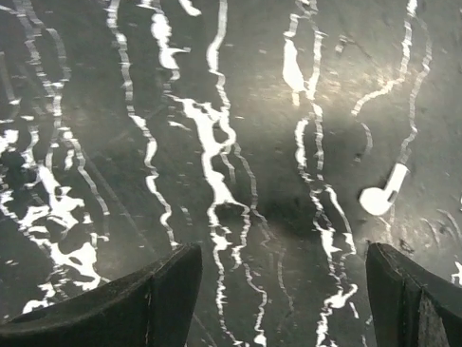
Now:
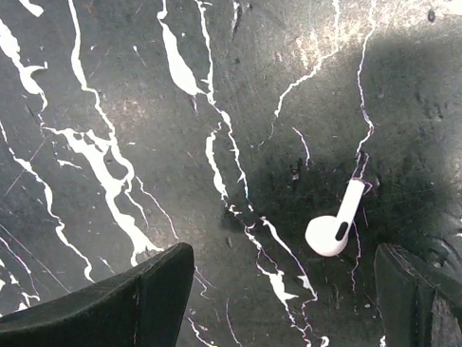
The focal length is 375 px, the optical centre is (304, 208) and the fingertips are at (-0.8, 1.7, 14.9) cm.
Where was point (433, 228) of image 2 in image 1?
[442, 205]
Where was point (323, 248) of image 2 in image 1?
[374, 209]
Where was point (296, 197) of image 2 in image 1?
[356, 172]
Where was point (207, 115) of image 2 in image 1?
[303, 106]
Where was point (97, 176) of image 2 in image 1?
[200, 139]
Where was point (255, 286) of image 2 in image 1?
[309, 239]
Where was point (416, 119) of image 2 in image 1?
[442, 131]
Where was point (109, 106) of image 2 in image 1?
[229, 88]
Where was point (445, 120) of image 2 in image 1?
[459, 134]
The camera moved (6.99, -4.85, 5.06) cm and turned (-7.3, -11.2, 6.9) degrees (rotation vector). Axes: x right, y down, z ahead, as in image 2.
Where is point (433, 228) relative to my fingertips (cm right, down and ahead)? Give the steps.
Same point in image 1: (442, 205)
Lens distortion: small
Corrected for the turn = (442, 205) rotated by (7.3, 11.2, -6.9) degrees = (531, 131)
Disparity in x = 531 − 433 = 98 px
Pixels from centre = 531 − 304 = 227 px
Depth = (focal length × move right − pixels from centre × move ahead) / disparity = (375 × 6.99 − 227 × 5.06) / 98 = (2621.25 − 1148.62) / 98 = 1472.63 / 98 = 15.0 cm
Right of the camera = (x − centre x) × depth / focal length = (433 − 304) × 15.0 / 375 = 5.2 cm
Down from the camera = (y − centre y) × depth / focal length = (228 − 208) × 15.0 / 375 = 0.8 cm
Offset = (right, down, depth) − fingertips = (5.2, 0.8, 15.0) − (-0.8, 1.7, 14.9) = (6.0, -0.9, 0.1) cm
Between the fingers? no
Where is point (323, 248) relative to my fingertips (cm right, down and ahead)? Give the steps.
Same point in image 1: (374, 209)
Lens distortion: small
Corrected for the turn = (374, 209) rotated by (7.3, 11.2, -6.9) degrees = (451, 146)
Disparity in x = 451 − 323 = 128 px
Pixels from centre = 451 − 304 = 147 px
Depth = (focal length × move right − pixels from centre × move ahead) / disparity = (375 × 6.99 − 147 × 5.06) / 128 = (2621.25 − 743.82) / 128 = 1877.43 / 128 = 14.7 cm
Right of the camera = (x − centre x) × depth / focal length = (323 − 304) × 14.7 / 375 = 0.7 cm
Down from the camera = (y − centre y) × depth / focal length = (248 − 208) × 14.7 / 375 = 1.6 cm
Offset = (right, down, depth) − fingertips = (0.7, 1.6, 14.7) − (-0.8, 1.7, 14.9) = (1.5, -0.1, -0.2) cm
Between the fingers? yes
